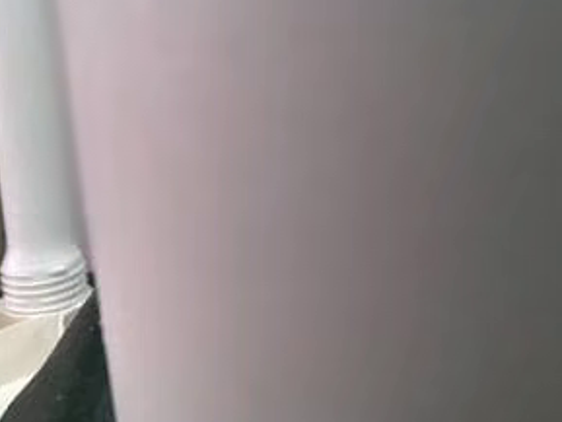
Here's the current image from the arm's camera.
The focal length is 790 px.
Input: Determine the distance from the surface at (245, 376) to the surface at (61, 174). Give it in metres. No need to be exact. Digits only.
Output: 0.45
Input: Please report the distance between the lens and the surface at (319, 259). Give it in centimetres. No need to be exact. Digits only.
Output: 5
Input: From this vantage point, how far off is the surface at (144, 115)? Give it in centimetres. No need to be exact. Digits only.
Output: 5
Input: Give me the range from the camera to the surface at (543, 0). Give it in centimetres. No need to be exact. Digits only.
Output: 4
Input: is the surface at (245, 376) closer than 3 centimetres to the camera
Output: No.
